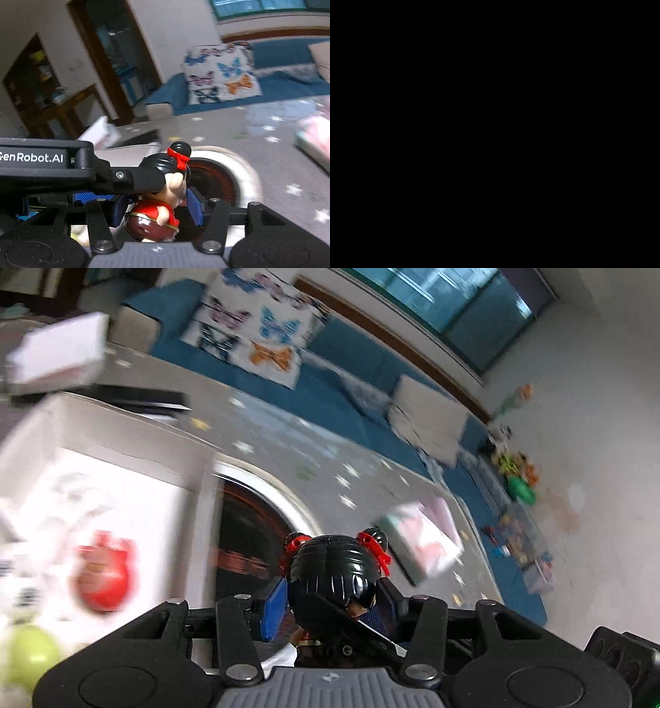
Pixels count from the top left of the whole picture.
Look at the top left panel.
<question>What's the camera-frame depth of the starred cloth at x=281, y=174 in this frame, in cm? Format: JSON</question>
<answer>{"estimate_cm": 27}</answer>
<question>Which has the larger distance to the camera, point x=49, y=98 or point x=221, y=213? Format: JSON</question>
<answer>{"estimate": "point x=49, y=98"}</answer>
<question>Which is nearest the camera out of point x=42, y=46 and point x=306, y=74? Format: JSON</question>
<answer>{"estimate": "point x=306, y=74"}</answer>
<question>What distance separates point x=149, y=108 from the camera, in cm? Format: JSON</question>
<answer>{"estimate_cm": 137}</answer>
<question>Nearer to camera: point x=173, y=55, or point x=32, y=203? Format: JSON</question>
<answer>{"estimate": "point x=32, y=203"}</answer>
